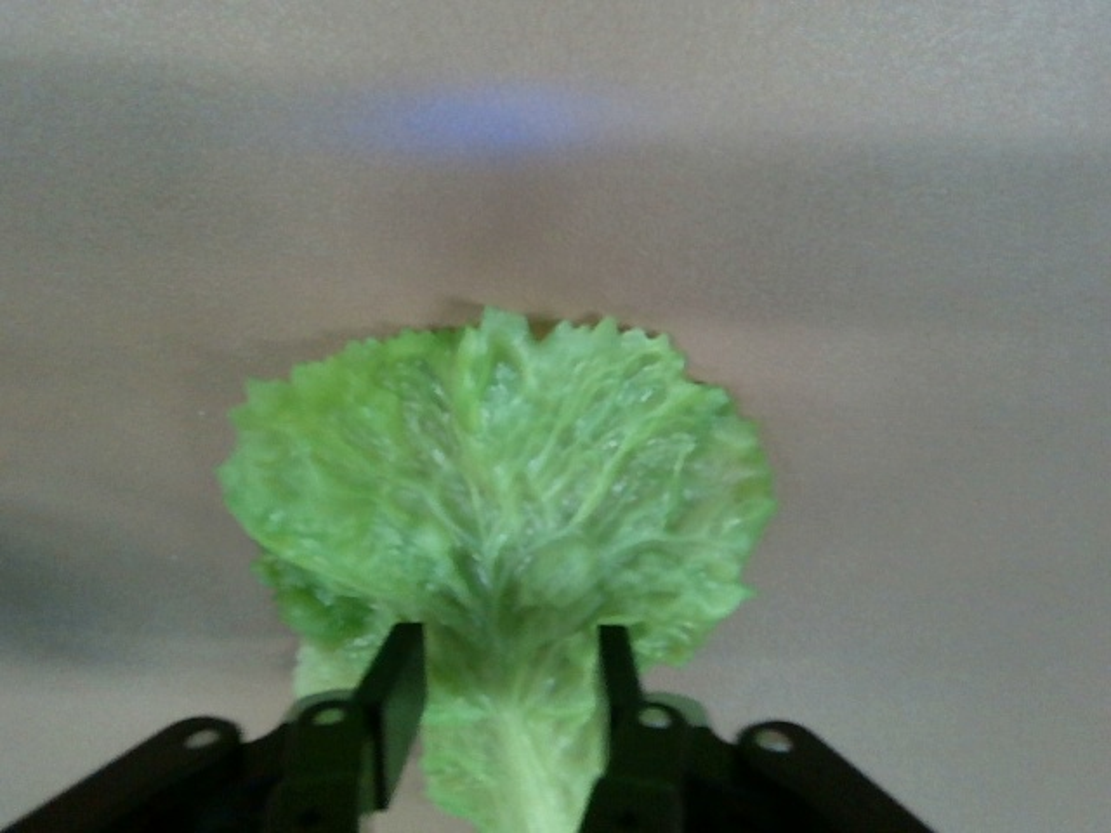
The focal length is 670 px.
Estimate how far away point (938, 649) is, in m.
0.180
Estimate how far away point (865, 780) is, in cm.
9.9
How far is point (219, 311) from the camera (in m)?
0.131
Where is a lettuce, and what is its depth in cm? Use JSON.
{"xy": [495, 485], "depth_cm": 13.4}
